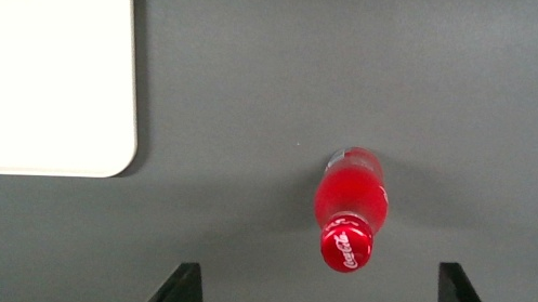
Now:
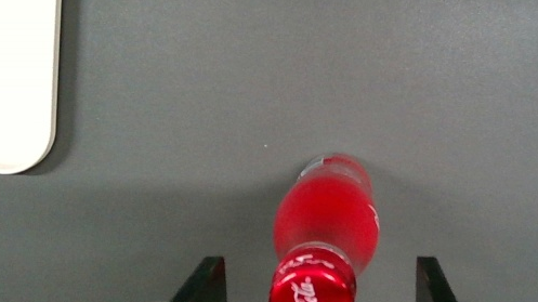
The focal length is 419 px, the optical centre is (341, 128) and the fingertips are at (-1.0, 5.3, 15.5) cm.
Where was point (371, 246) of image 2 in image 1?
[383, 215]
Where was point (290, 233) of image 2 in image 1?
[327, 207]
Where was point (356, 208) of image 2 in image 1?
[371, 189]
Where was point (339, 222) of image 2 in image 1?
[360, 199]
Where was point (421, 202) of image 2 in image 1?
[422, 181]
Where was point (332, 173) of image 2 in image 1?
[352, 165]
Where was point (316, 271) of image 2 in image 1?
[348, 228]
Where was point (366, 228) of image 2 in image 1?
[379, 203]
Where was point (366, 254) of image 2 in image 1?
[379, 221]
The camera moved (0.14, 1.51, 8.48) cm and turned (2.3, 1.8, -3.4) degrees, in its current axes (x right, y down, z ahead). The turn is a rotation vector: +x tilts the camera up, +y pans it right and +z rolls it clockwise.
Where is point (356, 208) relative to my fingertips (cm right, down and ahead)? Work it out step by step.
In image 1: (371, 189)
Lens distortion: small
With the camera's turn undone = (371, 189) rotated by (-2.3, -1.8, 3.4) degrees = (354, 207)
Shift in x = 354 - 356 = -2 px, too small to triangulate
Depth by eye: about 18.5 cm
Right of the camera = (x - centre x) * depth / focal length = (356 - 341) * 18.5 / 419 = 0.7 cm
Down from the camera = (y - centre y) * depth / focal length = (208 - 128) * 18.5 / 419 = 3.5 cm
From the fingertips = (right, down, depth) - fingertips = (0.7, 3.5, 18.5) - (-1.0, 5.3, 15.5) = (1.7, -1.8, 3.0) cm
Is that point where the fingertips would close? no
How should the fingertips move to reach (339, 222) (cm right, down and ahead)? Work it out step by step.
In image 1: (360, 199)
Lens distortion: small
With the camera's turn undone = (360, 199) rotated by (-2.3, -1.8, 3.4) degrees = (342, 217)
Shift in y = 217 - 222 = -5 px, too small to triangulate
Depth by eye: about 16.4 cm
Right of the camera = (x - centre x) * depth / focal length = (339 - 341) * 16.4 / 419 = -0.1 cm
Down from the camera = (y - centre y) * depth / focal length = (222 - 128) * 16.4 / 419 = 3.7 cm
From the fingertips = (right, down, depth) - fingertips = (-0.1, 3.7, 16.4) - (-1.0, 5.3, 15.5) = (0.9, -1.6, 0.9) cm
Is that point where the fingertips would close? maybe
